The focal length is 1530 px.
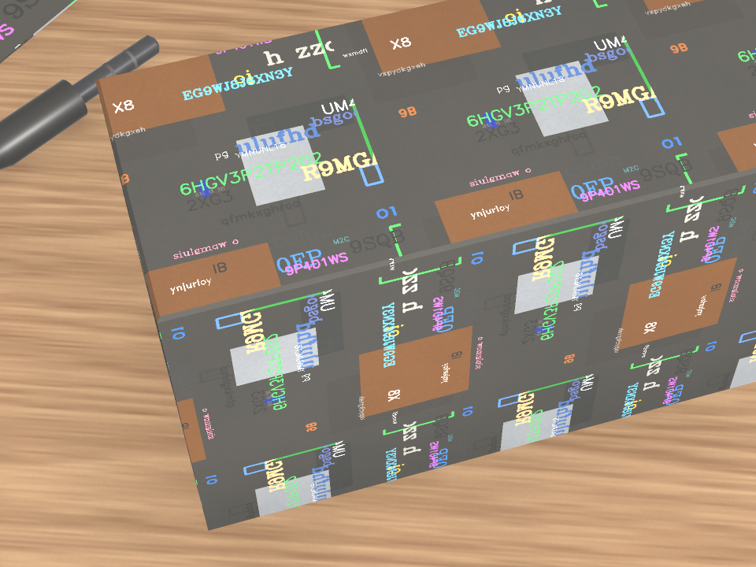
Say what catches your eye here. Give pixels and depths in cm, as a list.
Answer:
- plug (63, 105): 42.9 cm

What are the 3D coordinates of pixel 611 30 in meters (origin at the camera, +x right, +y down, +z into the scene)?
(0.051, -0.055, 0.331)

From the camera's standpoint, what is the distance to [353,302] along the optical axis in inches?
11.99

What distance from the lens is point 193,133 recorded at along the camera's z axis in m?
0.316

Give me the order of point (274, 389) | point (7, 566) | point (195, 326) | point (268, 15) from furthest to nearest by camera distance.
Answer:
point (268, 15), point (7, 566), point (274, 389), point (195, 326)

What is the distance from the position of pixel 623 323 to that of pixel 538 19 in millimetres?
70

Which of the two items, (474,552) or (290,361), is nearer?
(290,361)

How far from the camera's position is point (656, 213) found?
0.310 metres

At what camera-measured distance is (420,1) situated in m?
0.465

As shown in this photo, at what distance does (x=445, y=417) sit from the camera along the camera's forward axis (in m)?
0.354

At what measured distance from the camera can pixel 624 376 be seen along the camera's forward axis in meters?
0.363

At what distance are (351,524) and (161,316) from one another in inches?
3.84

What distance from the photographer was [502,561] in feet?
1.181

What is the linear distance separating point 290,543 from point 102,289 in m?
0.091

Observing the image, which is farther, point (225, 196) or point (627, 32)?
point (627, 32)

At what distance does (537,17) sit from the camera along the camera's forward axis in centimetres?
33.4

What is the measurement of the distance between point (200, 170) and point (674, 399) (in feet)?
0.460

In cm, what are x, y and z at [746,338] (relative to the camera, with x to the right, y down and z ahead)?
(8.8, 1.3, 36.5)
